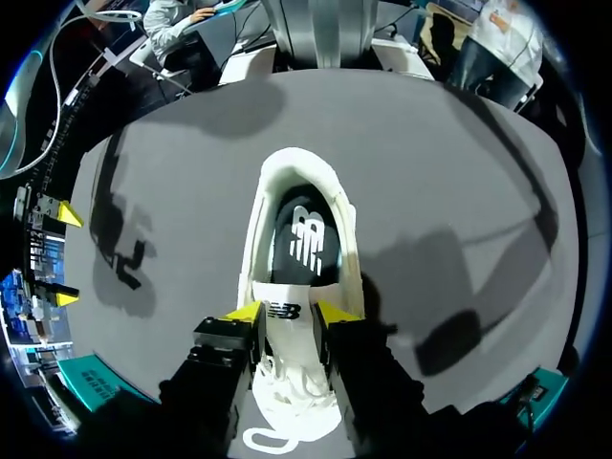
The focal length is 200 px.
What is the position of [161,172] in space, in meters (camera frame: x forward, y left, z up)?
(0.270, 0.229, 0.094)

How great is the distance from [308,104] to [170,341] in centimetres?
40.1

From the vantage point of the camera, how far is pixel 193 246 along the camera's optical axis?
9.35 inches

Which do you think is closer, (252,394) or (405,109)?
(252,394)

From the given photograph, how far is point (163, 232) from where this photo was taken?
0.817 ft

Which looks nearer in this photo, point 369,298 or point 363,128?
point 369,298

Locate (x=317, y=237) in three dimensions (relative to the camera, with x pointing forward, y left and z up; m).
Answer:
(0.172, -0.016, -0.007)

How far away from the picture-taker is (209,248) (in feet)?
0.768

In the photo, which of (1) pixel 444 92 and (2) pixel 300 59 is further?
(2) pixel 300 59

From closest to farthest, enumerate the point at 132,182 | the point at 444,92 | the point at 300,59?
the point at 444,92 → the point at 132,182 → the point at 300,59

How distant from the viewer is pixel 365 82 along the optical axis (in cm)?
24.9

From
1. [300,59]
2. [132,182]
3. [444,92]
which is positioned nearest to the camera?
[444,92]

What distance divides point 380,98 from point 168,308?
0.436m

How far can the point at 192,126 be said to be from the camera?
0.911 feet

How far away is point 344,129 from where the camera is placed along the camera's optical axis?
238 mm

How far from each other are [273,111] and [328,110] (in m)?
0.079

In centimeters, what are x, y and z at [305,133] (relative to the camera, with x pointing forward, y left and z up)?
(24.4, -0.8, 12.5)

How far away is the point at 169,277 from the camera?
235 millimetres

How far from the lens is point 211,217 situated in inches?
9.48

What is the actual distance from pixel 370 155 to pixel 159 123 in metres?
0.400

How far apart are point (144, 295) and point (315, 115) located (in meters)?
0.371

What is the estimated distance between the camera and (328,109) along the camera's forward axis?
24.7 cm

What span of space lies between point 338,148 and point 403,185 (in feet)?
0.301
